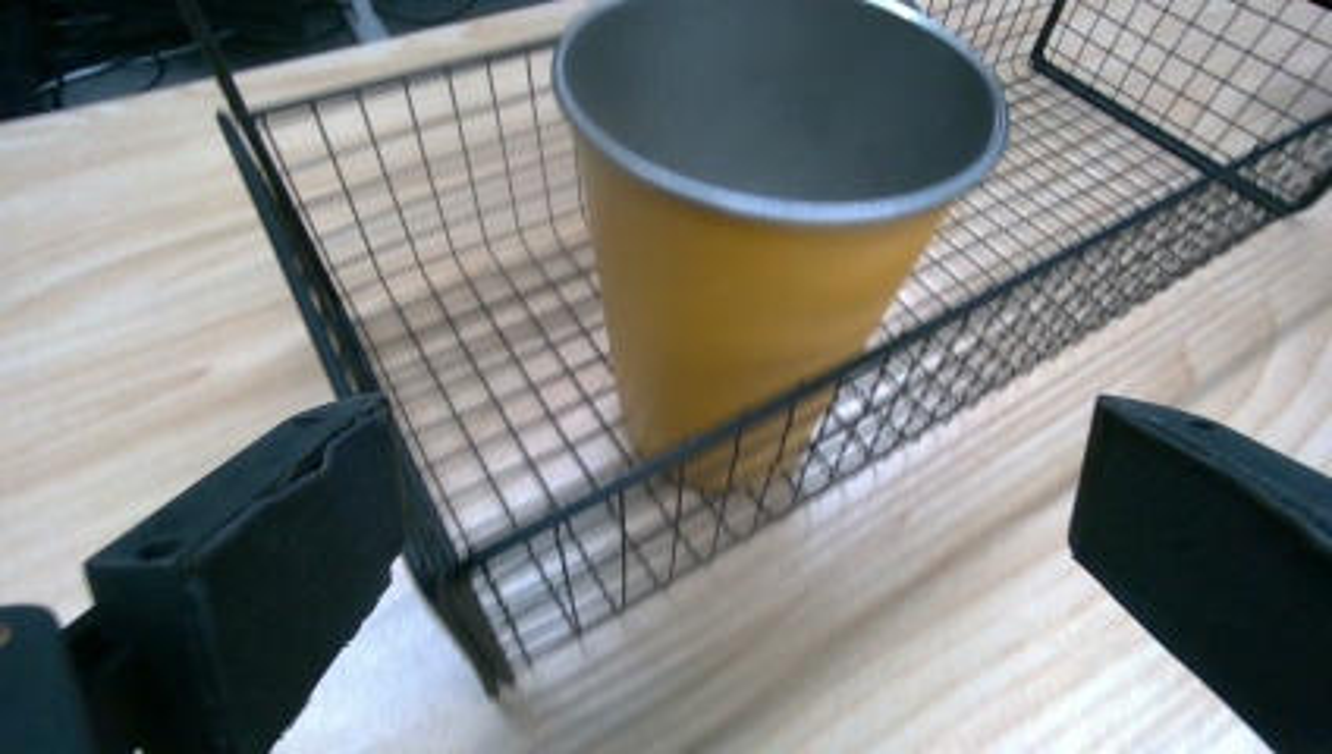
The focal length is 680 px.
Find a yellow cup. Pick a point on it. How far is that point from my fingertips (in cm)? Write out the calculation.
Where the fingertips would meet: pixel (724, 423), depth ≈ 11.4 cm
Yellow cup: pixel (790, 120), depth ≈ 17.1 cm
Forward = object depth - fingertip depth = 17.1 - 11.4 = 5.7 cm
Right of the fingertips ≈ 2.2 cm
Down from the fingertips ≈ -7.2 cm
Straight-line distance = √(forward² + right² + down²) = √(5.7² + 2.2² + (-7.2)²) = 9.4 cm
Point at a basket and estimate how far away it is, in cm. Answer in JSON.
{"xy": [413, 177], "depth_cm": 28.1}
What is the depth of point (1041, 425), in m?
0.22
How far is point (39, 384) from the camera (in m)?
0.21
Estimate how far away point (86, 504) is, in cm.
19.1
